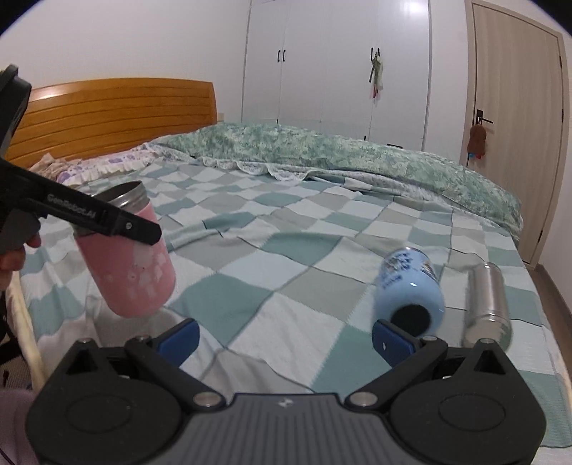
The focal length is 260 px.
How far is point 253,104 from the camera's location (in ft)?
7.458

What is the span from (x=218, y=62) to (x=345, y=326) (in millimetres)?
2518

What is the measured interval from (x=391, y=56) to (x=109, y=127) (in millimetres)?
2064

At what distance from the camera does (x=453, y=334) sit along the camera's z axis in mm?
274

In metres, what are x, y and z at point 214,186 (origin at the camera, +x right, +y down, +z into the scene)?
(-0.232, -0.236, 0.829)

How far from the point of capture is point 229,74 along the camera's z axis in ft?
6.665

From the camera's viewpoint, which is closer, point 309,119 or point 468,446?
point 468,446

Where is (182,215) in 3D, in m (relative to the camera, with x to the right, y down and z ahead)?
(-0.239, -0.101, 0.578)

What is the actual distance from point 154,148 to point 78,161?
433mm

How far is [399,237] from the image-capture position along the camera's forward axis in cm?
53.4

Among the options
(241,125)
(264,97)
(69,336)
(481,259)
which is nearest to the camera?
(69,336)

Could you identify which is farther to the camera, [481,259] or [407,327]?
[481,259]

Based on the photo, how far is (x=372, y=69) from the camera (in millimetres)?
1593

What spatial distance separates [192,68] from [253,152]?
136.6 centimetres

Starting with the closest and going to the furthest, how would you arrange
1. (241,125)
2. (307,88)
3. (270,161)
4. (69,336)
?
(69,336) < (270,161) < (241,125) < (307,88)

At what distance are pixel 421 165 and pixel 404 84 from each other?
1308 mm

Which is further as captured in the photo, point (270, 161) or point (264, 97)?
point (264, 97)

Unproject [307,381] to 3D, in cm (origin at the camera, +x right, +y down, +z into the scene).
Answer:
(2.0, 11.1, 22.4)

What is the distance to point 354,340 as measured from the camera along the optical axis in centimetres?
27.3

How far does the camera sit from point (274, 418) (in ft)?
0.165

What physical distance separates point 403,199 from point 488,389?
819 mm

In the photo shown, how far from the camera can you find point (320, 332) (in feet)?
0.923

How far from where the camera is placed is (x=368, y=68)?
5.308 feet
